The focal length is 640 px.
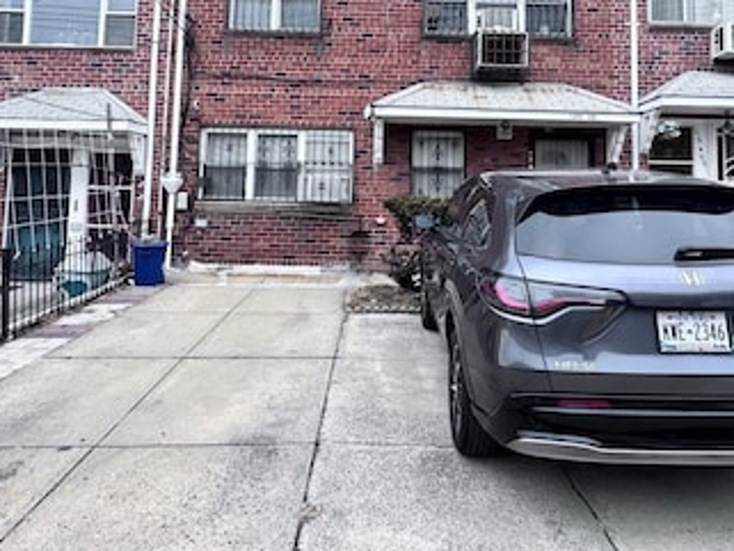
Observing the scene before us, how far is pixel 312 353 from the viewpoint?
19.5ft

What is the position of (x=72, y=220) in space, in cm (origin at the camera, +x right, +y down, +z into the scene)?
(-490, -96, 1061)

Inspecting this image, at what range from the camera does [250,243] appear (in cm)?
1104

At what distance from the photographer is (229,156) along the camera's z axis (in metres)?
11.0

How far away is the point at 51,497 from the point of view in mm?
3347

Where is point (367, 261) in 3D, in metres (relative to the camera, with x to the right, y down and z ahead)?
(0.00, -0.29, 11.03)

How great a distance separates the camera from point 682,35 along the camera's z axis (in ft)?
35.0

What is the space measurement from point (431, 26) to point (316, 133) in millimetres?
2797

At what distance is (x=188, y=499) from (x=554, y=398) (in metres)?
1.82

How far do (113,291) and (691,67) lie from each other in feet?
33.2

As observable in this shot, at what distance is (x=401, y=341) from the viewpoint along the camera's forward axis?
6329mm

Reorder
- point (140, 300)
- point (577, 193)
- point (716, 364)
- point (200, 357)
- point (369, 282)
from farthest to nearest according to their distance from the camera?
1. point (369, 282)
2. point (140, 300)
3. point (200, 357)
4. point (577, 193)
5. point (716, 364)

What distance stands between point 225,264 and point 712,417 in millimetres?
9177

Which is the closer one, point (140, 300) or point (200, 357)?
point (200, 357)

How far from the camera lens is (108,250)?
10.9 m

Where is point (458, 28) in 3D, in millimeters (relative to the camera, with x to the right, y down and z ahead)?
(1634, -4412, 10818)

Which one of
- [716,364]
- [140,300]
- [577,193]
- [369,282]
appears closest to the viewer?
[716,364]

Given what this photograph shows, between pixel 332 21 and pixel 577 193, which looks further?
pixel 332 21

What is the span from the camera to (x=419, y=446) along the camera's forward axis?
392 centimetres

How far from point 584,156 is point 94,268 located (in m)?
8.10

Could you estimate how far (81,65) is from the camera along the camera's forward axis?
10785 mm

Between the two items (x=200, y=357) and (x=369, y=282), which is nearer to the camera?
(x=200, y=357)

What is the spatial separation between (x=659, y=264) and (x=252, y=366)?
11.6 ft
